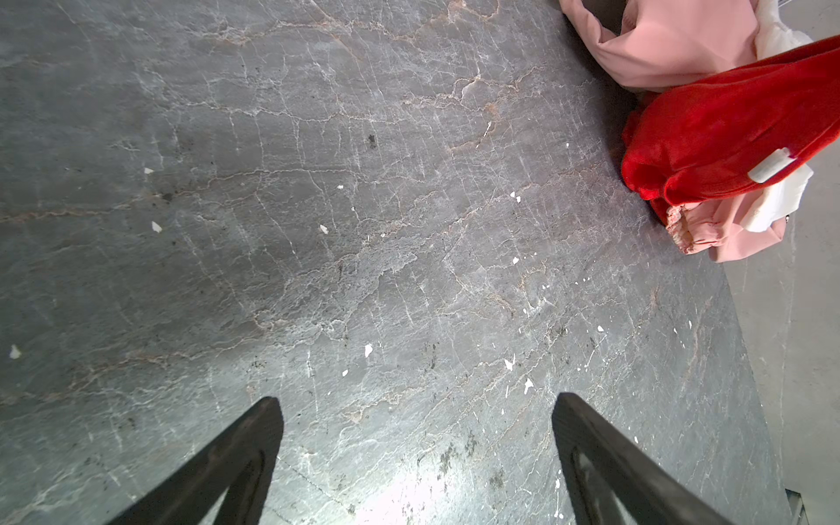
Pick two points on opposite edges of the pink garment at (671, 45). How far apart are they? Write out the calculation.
Actual size: about 17.6 cm
Opposite edges: (586, 45), (753, 45)
Apparent size = 753 - 586 = 167 px
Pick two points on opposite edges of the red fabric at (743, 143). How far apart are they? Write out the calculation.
Actual size: about 10.6 cm
Opposite edges: (720, 73), (758, 188)
Apparent size = sqrt((758 - 720)^2 + (188 - 73)^2) = 121 px
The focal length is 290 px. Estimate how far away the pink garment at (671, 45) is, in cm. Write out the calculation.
Depth = focal length * actual size / apparent size = 290 * 17.6 / 167 = 30.6 cm
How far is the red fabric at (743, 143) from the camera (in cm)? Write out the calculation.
Depth = focal length * actual size / apparent size = 290 * 10.6 / 121 = 25.4 cm
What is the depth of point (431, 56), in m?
0.23
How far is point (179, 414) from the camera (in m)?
0.12
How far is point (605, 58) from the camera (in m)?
0.31
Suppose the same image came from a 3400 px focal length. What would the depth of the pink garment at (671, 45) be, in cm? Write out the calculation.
Depth = focal length * actual size / apparent size = 3400 * 17.6 / 167 = 358.3 cm
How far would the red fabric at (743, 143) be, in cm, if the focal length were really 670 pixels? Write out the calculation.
Depth = focal length * actual size / apparent size = 670 * 10.6 / 121 = 58.7 cm
